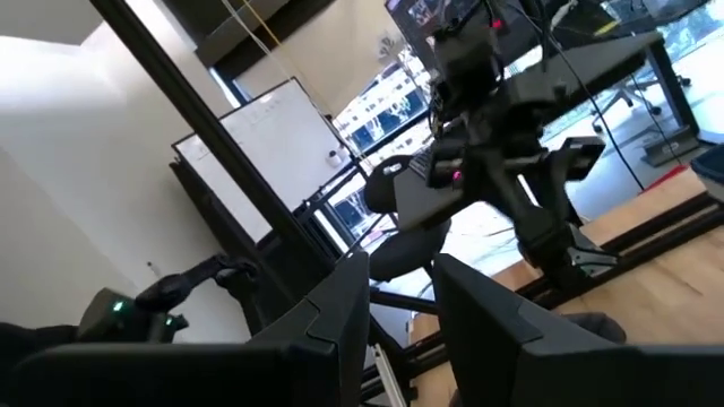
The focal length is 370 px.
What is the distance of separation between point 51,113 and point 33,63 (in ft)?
1.446

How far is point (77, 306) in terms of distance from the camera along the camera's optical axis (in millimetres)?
2381

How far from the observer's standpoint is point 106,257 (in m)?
2.269

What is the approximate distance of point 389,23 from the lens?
121.47 inches

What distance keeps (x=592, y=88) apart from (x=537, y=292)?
1.755 ft

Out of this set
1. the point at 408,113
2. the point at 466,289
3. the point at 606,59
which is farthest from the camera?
the point at 408,113

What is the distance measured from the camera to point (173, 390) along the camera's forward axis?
0.035m

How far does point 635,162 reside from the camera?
2278mm

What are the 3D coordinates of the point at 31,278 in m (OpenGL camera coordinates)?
(-2.174, -0.475, -2.329)

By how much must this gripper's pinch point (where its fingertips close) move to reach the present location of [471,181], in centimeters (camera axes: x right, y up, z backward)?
(9.9, 4.4, -28.1)

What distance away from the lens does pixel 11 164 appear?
7.002ft

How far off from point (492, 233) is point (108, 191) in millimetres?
2639

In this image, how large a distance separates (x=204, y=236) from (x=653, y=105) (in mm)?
3479

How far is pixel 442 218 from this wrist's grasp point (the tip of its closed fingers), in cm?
91.1

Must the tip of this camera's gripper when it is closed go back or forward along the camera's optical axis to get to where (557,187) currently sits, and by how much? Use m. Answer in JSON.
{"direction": "forward", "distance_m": 0.251}

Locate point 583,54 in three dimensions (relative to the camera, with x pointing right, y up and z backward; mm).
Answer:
(637, 447, -1077)

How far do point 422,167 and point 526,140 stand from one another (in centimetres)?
91.8

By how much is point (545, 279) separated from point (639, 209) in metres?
0.243

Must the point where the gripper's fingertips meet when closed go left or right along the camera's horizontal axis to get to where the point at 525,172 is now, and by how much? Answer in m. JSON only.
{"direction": "right", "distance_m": 0.154}

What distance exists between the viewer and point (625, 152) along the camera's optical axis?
2.447 metres

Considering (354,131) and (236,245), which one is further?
(354,131)

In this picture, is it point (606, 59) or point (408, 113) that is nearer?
point (606, 59)

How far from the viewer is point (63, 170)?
2318mm

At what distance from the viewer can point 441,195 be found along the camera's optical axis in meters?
1.036

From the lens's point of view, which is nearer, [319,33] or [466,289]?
[466,289]

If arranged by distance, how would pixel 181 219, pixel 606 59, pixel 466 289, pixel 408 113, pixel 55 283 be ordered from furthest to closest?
pixel 408 113, pixel 181 219, pixel 55 283, pixel 606 59, pixel 466 289

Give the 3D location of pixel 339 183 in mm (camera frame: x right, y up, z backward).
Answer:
(-247, 183, -3157)
